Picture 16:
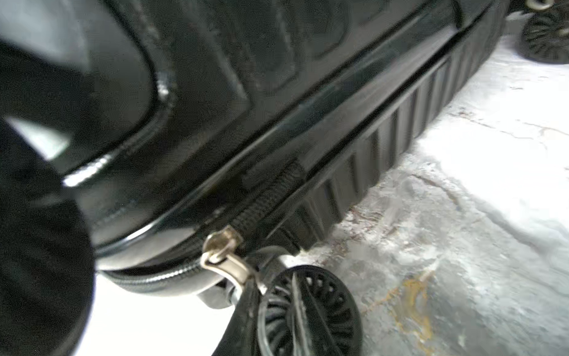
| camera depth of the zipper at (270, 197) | 89 millimetres |
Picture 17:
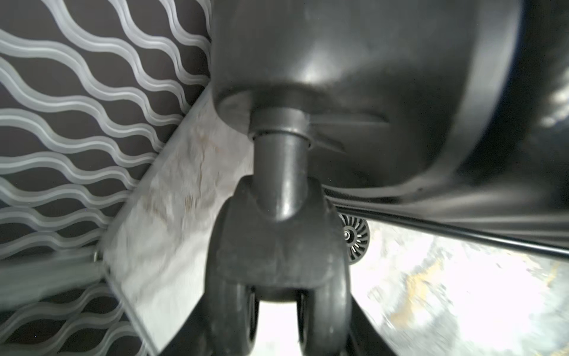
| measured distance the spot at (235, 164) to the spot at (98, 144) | 201 millimetres |
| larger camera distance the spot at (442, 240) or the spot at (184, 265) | the spot at (184, 265) |
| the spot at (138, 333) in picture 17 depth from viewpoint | 327 millimetres |
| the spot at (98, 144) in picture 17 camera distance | 291 millimetres |
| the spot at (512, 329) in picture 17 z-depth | 186 millimetres |
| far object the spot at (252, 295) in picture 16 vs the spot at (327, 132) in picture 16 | the spot at (327, 132) in picture 16 |
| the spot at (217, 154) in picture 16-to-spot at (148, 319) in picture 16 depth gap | 109 millimetres |
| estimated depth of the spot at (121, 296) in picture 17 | 327 millimetres |
